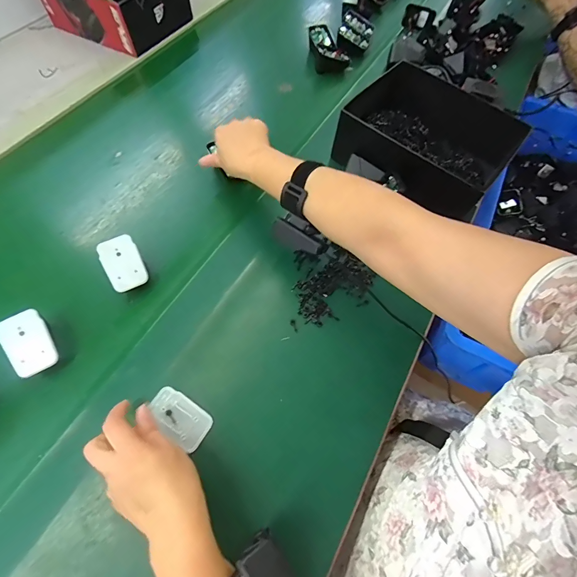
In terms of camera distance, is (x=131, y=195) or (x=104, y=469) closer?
(x=104, y=469)

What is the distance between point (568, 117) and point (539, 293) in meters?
0.711

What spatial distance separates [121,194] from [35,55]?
0.398m

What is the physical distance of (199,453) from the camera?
1.127ft

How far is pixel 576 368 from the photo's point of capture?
0.179m

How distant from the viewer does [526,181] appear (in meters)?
0.746

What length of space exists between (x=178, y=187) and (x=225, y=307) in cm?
22.6

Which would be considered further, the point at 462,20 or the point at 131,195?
the point at 462,20

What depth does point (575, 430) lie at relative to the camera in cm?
18.4

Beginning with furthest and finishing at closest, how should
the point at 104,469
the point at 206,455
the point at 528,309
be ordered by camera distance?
1. the point at 206,455
2. the point at 104,469
3. the point at 528,309

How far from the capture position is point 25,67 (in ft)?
2.035

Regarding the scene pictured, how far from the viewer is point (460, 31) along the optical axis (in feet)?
2.151

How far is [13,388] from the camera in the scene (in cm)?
38.1

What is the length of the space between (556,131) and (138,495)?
0.940m

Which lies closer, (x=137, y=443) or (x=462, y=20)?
(x=137, y=443)

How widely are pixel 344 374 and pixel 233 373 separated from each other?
13.1cm

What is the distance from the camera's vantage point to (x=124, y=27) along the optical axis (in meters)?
0.608

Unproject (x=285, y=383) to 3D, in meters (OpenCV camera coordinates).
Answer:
(-0.004, 0.110, 0.387)

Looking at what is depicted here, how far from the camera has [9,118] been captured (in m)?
0.554

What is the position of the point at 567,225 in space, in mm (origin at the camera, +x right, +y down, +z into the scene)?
(539, -122, 645)

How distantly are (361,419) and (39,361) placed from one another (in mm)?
363

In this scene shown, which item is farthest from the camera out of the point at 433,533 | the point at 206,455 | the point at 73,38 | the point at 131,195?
the point at 73,38

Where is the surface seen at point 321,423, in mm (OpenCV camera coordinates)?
(37, 151, 374)
